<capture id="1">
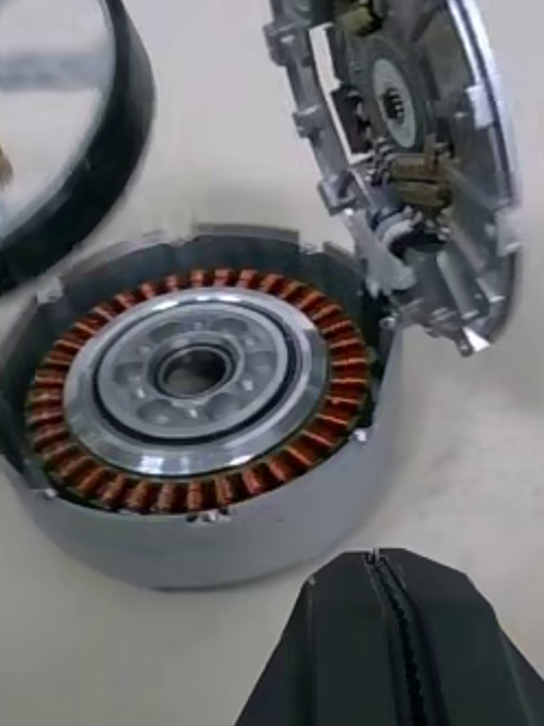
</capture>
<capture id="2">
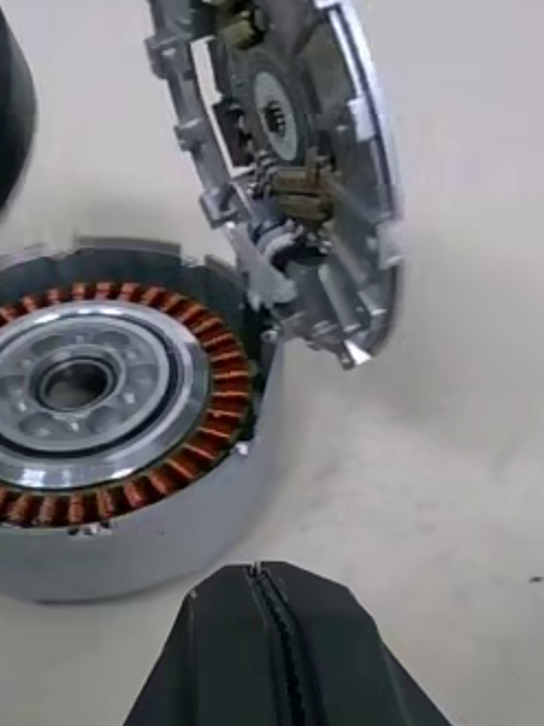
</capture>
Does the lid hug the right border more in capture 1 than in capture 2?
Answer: yes
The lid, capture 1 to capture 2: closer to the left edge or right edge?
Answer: left edge
